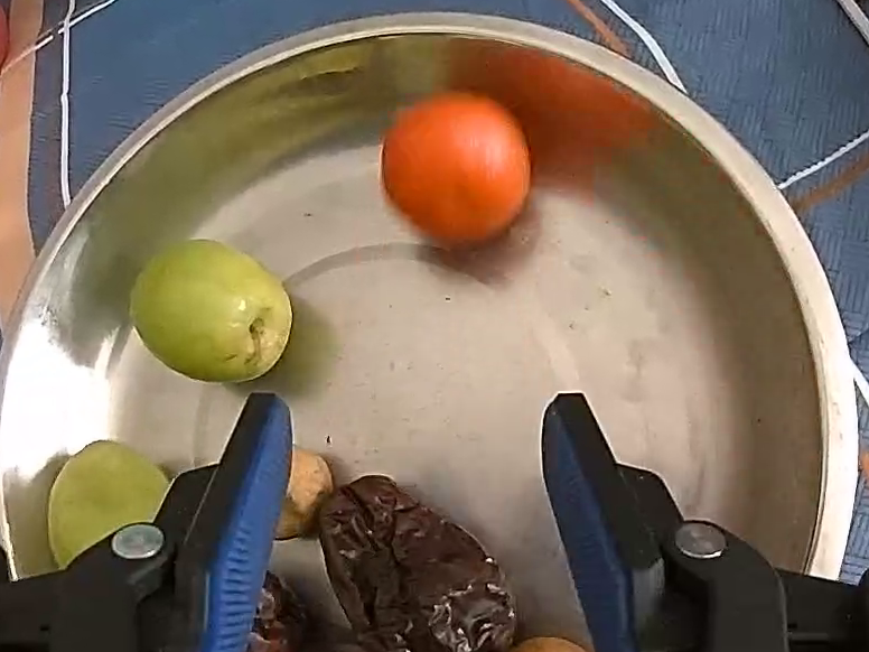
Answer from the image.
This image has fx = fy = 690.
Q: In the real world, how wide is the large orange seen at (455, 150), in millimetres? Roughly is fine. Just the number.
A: 39
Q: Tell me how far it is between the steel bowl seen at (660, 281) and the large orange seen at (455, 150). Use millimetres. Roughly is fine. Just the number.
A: 65
